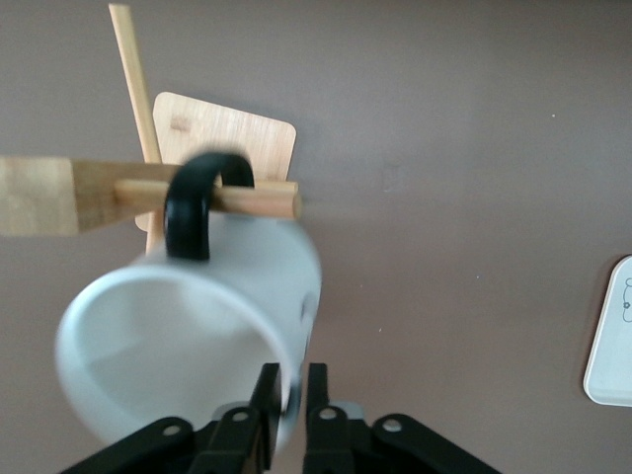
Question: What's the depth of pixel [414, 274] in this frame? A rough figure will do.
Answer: 49 centimeters

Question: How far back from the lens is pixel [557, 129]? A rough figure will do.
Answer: 47 centimeters

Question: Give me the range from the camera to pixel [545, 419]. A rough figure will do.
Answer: 54 centimeters

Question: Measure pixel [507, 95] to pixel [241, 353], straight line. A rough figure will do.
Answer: 44 centimeters

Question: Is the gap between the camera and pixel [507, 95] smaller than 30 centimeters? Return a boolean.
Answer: false

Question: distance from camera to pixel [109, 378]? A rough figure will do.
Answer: 17 centimeters

